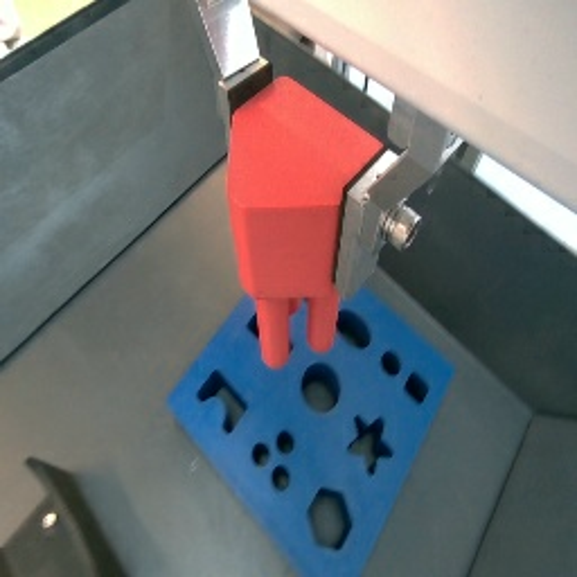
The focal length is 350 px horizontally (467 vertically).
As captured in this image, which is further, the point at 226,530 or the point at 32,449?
the point at 32,449

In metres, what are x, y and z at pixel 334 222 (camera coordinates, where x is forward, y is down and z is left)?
(0.114, -0.016, -0.017)

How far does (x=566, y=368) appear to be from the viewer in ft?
1.215

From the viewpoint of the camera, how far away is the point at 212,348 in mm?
400

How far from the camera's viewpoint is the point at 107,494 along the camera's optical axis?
0.389 m

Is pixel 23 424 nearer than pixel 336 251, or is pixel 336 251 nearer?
pixel 336 251

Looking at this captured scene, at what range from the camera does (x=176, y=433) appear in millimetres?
414

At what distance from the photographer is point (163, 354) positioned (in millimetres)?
450

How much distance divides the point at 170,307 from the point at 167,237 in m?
0.088

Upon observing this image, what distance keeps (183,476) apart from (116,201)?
0.299 meters

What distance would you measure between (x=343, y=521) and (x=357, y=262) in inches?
12.64

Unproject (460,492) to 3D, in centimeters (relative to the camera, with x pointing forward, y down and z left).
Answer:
(39.1, 17.2, -20.1)

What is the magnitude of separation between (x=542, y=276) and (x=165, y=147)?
1.628 ft

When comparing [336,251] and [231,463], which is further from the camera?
[231,463]

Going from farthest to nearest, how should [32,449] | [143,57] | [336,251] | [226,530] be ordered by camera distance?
[143,57]
[32,449]
[226,530]
[336,251]

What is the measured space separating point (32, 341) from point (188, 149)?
29.5 centimetres

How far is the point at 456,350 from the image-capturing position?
454mm

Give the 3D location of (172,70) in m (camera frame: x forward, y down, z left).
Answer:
(0.526, -0.246, 0.165)

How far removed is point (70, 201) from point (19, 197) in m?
0.057

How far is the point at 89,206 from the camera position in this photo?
1.575 ft

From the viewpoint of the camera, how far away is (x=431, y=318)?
47.2 cm

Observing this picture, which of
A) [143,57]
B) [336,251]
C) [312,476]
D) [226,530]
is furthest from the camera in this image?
[143,57]

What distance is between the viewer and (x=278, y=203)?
11.1 centimetres
